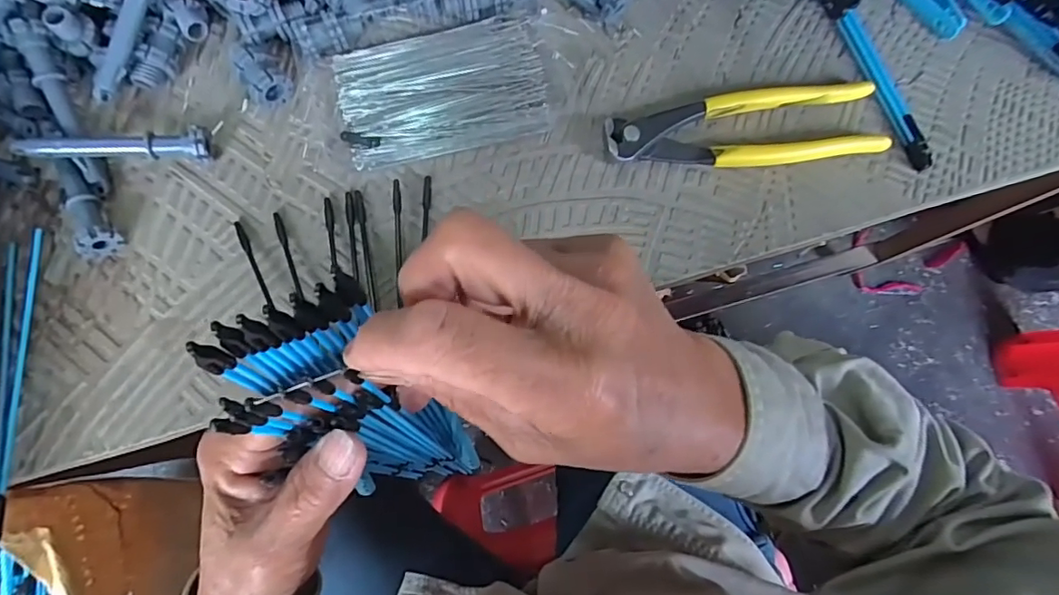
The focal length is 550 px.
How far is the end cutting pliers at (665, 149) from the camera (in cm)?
33.0
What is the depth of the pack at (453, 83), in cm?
33.3
